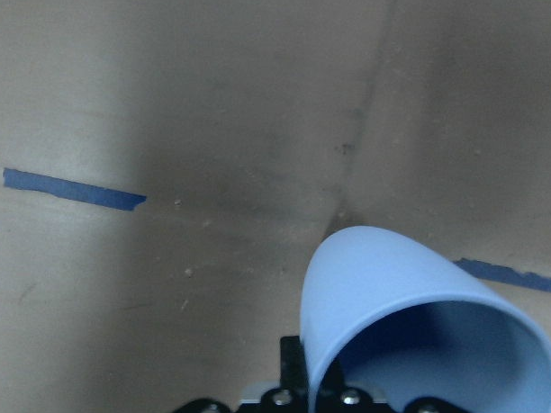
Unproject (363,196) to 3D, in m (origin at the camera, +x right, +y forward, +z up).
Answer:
(0.049, 0.230, 0.006)

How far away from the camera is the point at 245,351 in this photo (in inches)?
9.85

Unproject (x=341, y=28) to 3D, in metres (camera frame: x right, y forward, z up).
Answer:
(0.033, 0.210, 0.090)

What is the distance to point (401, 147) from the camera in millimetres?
225

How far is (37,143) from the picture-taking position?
0.712ft

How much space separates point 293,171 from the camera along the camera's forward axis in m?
0.226

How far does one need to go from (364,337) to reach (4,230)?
0.657ft

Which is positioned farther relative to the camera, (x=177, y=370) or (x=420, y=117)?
(x=177, y=370)

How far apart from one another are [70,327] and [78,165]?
0.313ft

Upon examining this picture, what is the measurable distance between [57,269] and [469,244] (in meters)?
0.235

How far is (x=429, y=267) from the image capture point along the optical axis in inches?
6.26

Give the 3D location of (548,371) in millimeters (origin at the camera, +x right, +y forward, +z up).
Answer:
(93, 140, -56)

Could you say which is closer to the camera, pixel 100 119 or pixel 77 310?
pixel 100 119

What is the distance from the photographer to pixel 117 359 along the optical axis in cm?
24.8

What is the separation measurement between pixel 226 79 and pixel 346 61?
2.45 inches

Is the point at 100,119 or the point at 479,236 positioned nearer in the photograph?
the point at 100,119

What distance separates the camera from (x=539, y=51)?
21.6 centimetres

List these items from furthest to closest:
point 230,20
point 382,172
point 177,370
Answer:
point 177,370, point 382,172, point 230,20

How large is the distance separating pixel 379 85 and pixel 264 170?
0.075m

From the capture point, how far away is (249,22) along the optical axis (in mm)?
207

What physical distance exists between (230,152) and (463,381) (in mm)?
151

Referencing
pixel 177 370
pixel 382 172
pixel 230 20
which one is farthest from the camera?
pixel 177 370

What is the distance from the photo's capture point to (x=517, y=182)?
232 mm
